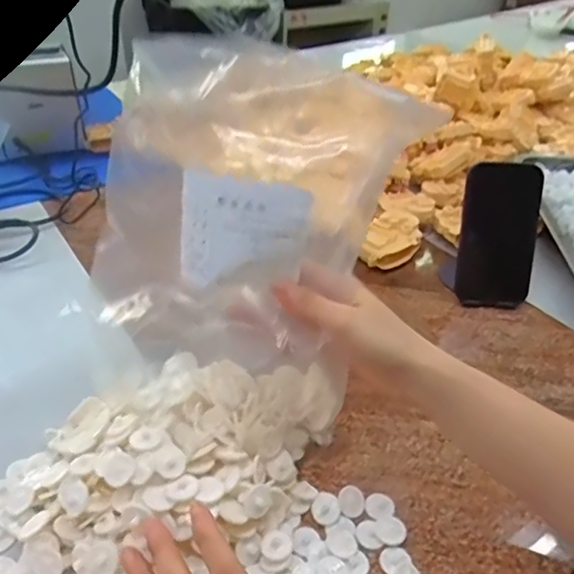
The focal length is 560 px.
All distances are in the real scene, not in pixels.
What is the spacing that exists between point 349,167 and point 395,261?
31.8cm

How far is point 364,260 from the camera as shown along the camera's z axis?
0.686m

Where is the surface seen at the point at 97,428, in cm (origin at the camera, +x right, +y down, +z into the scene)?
(-14.6, 10.9, 43.3)

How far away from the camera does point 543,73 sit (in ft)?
3.588

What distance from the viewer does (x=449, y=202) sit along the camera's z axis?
782 mm

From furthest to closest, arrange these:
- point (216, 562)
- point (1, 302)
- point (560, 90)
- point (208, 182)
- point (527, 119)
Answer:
point (560, 90) → point (527, 119) → point (1, 302) → point (208, 182) → point (216, 562)

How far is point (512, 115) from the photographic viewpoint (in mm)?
986

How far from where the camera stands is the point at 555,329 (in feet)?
1.989

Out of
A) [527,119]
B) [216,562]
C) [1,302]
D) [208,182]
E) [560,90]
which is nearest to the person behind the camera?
[216,562]

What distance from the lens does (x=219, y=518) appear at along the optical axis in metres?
0.377

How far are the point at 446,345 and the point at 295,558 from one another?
0.914 ft

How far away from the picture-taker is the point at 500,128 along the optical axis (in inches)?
36.72

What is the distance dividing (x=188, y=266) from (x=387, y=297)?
0.303 m

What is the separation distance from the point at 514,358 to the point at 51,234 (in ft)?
1.863

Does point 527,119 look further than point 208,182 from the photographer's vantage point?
Yes

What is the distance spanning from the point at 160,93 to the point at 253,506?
0.949ft

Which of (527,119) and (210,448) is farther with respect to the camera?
(527,119)

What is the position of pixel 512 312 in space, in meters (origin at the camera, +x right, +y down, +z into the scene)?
(0.253, 0.029, 0.628)

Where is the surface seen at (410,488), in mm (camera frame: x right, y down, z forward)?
(97, 158, 441)

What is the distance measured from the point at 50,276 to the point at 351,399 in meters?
0.384

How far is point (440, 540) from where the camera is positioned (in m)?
0.409

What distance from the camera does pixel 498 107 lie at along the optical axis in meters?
1.024

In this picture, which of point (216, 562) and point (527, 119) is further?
point (527, 119)
